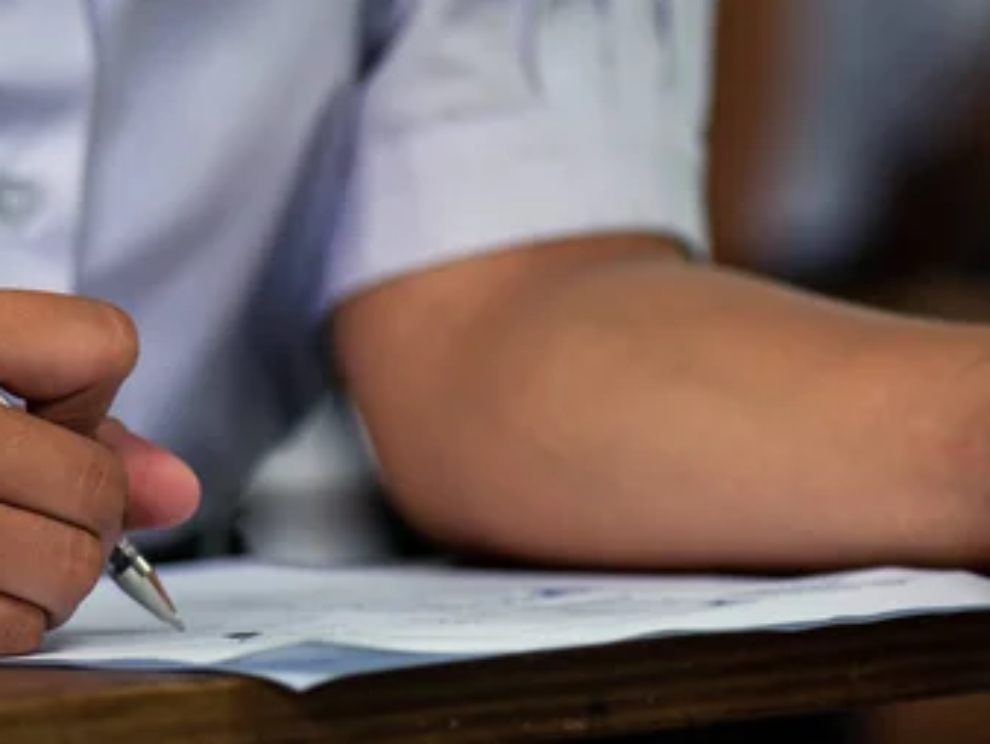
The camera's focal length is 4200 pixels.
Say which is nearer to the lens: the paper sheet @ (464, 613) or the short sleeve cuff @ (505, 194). paper sheet
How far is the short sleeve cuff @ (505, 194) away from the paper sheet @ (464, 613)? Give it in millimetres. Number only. 228
